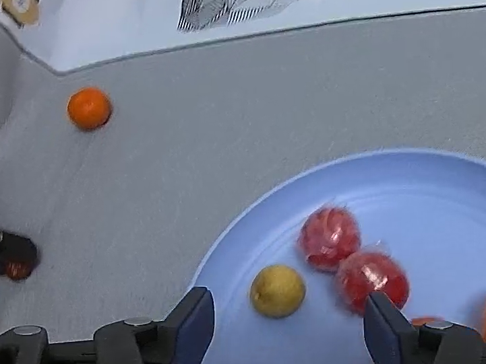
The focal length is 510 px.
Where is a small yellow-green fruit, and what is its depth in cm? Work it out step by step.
Location: (277, 292)
Edges: (257, 311), (296, 272)
Size in pixels = √((296 − 257)² + (311 − 272)²) = 55 px
True size ≈ 2.7 cm
Distance = focal length × true size ÷ size in pixels = 510 × 2.7 ÷ 55 = 25.0 cm
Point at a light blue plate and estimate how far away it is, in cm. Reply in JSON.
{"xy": [468, 229], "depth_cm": 24.5}
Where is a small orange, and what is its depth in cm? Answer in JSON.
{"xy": [89, 107], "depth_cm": 38.6}
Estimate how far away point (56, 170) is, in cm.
37.8
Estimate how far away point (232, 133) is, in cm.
35.2
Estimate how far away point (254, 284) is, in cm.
24.3
